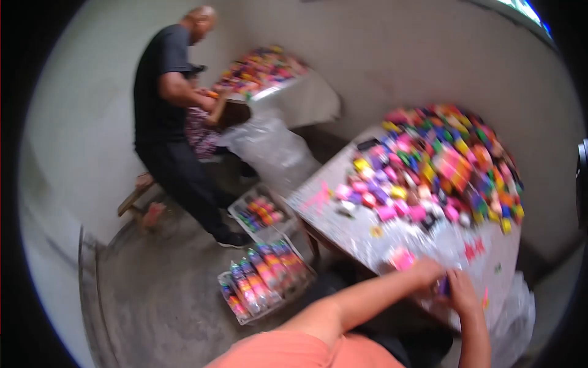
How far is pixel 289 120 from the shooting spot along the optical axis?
4.486 ft

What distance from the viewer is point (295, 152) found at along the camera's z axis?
1.260 metres

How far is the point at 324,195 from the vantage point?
2.312ft

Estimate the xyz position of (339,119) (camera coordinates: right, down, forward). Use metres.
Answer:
(0.273, -0.536, 1.410)

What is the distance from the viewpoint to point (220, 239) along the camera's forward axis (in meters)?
1.166

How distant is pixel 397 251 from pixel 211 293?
49.00 inches

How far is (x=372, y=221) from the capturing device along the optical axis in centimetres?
59.4

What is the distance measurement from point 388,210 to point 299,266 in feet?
1.933

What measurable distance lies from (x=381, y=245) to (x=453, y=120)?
676 mm

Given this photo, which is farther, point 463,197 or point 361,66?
point 361,66

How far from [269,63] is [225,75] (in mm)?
515

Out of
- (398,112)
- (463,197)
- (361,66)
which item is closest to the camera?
(463,197)

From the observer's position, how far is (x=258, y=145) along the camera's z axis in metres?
1.147

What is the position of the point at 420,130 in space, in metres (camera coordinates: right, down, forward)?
(0.536, -0.264, 0.734)

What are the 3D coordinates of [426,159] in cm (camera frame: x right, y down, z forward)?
(48.4, -11.1, 63.3)

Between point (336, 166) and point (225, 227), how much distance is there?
90.0 cm

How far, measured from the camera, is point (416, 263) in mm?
413

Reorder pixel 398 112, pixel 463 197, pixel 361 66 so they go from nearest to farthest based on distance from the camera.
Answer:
pixel 463 197 < pixel 398 112 < pixel 361 66

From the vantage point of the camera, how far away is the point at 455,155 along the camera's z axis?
54.2 centimetres

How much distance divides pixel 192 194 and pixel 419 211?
1.148m

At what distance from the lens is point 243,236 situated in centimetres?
134.1

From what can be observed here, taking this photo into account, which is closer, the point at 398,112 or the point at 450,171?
the point at 450,171
